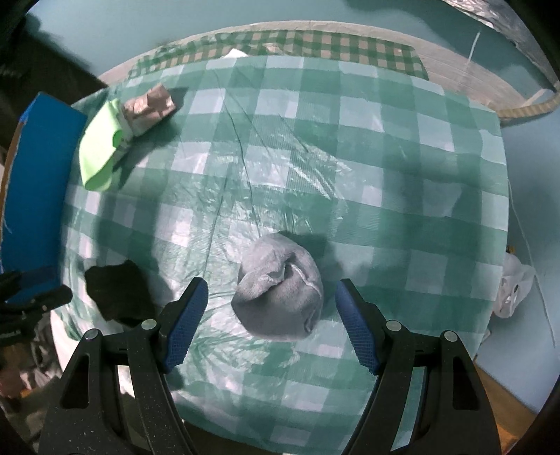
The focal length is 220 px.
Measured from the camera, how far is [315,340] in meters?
0.14

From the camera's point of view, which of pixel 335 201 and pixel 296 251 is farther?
pixel 335 201

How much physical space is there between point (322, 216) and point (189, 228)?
0.10m

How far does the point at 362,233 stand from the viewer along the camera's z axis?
139 millimetres

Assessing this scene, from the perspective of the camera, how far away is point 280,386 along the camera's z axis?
0.457 ft

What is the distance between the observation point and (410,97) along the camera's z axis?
0.14 m

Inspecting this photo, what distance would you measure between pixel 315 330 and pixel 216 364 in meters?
0.09

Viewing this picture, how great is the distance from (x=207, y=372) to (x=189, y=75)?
0.29 meters

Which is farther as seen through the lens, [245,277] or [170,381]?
[170,381]

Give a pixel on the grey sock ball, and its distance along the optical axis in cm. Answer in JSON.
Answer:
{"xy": [280, 291], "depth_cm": 10.7}

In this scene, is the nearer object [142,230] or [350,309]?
[350,309]

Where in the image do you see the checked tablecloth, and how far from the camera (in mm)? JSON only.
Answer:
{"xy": [350, 158], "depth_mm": 144}

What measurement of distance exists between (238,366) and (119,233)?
0.17 metres

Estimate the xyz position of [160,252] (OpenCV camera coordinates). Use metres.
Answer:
(-0.095, 0.023, 0.168)

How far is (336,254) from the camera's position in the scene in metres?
0.14

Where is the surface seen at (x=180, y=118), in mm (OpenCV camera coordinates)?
(-88, -105, 177)

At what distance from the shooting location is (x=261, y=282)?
10.5 cm

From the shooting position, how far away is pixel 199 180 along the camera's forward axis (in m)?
0.17

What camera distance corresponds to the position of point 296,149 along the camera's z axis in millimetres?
152
